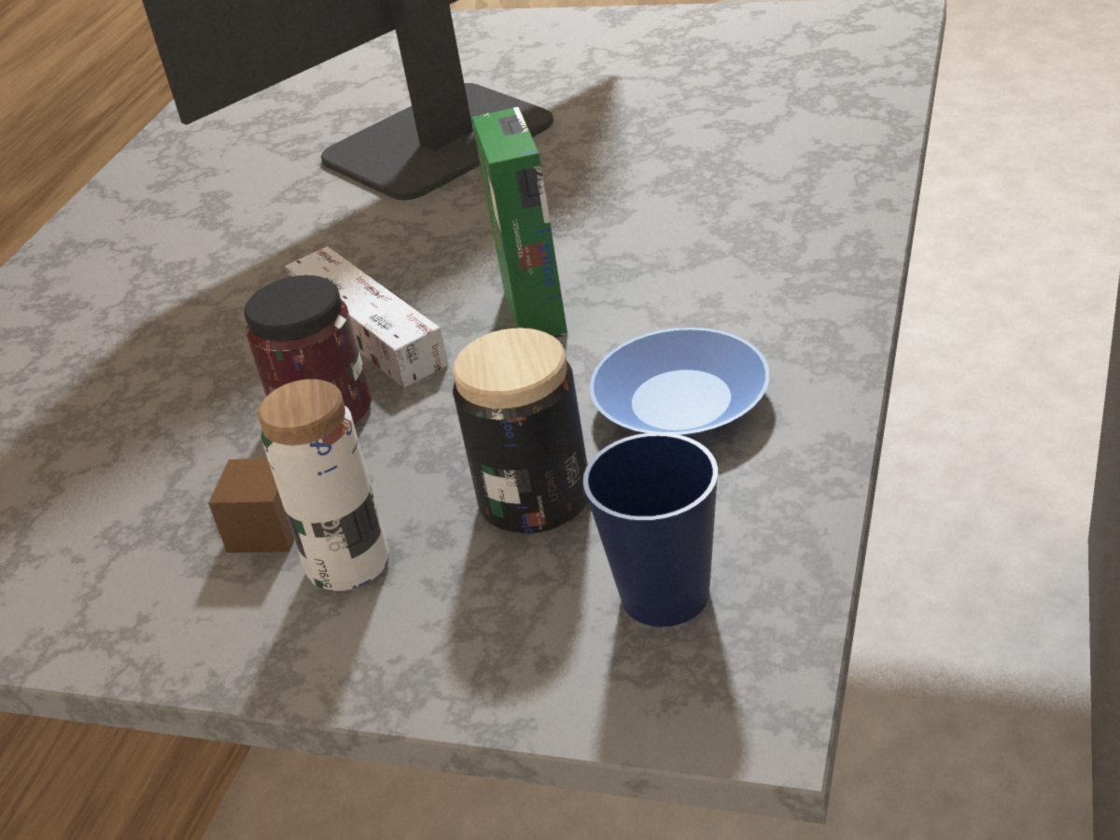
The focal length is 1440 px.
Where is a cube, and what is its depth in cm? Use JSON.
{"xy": [250, 509], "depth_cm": 104.4}
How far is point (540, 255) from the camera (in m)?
1.192
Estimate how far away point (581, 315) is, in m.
1.266
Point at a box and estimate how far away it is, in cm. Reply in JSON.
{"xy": [380, 319], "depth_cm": 123.0}
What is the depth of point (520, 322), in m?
1.226
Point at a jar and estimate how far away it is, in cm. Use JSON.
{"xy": [323, 484], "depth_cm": 96.0}
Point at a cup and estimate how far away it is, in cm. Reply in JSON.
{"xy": [660, 545], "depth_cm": 89.8}
